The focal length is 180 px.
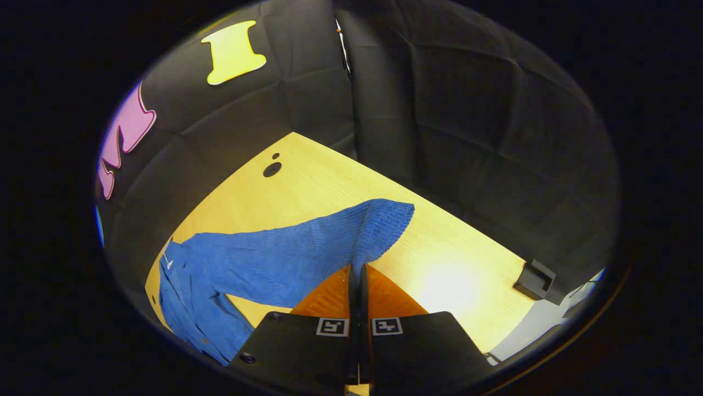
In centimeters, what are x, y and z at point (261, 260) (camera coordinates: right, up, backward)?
(-14.7, -11.4, -24.4)

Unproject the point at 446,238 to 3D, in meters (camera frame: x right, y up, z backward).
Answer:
(0.136, -0.065, -0.223)

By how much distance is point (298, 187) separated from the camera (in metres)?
0.358

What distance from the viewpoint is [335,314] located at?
7.4 cm

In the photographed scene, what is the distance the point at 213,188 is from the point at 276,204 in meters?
0.331

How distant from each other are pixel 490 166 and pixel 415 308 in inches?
22.52

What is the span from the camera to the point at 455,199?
0.641 m

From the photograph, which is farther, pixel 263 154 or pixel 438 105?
pixel 263 154

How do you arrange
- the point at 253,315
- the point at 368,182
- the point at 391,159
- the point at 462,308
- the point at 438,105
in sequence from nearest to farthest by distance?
the point at 462,308 < the point at 253,315 < the point at 368,182 < the point at 438,105 < the point at 391,159

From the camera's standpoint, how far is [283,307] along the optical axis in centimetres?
19.2

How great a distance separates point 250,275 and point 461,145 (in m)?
0.660

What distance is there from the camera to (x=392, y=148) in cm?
69.9

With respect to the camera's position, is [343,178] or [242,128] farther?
[242,128]

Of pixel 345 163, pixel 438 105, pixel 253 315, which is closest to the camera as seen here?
pixel 253 315

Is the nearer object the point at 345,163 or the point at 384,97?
the point at 345,163

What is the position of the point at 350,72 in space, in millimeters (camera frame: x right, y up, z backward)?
(-5, 536, -511)

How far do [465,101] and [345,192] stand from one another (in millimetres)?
450

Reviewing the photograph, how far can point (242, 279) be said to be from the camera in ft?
0.727

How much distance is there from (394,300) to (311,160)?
0.395 metres

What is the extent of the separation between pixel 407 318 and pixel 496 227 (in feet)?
2.506

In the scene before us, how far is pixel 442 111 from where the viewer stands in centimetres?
43.5

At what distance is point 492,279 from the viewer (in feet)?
0.529

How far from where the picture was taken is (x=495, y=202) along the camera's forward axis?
49.3 cm
